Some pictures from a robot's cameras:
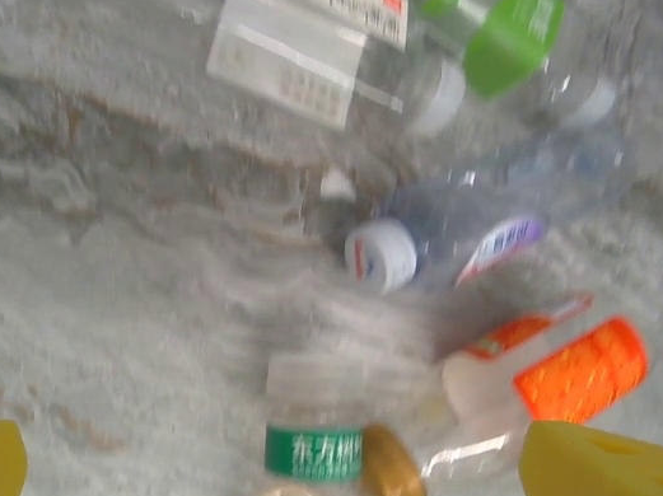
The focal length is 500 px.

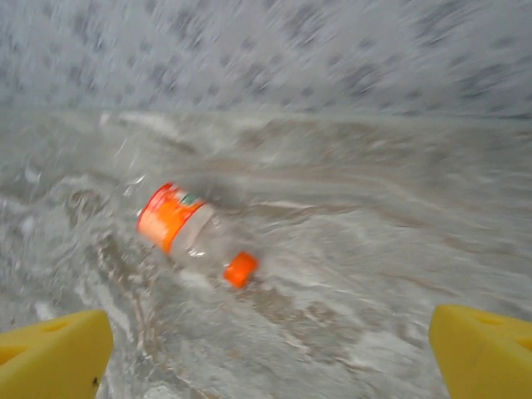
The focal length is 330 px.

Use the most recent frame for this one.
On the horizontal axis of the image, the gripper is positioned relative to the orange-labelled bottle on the right.
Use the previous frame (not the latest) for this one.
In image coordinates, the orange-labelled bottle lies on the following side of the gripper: right.
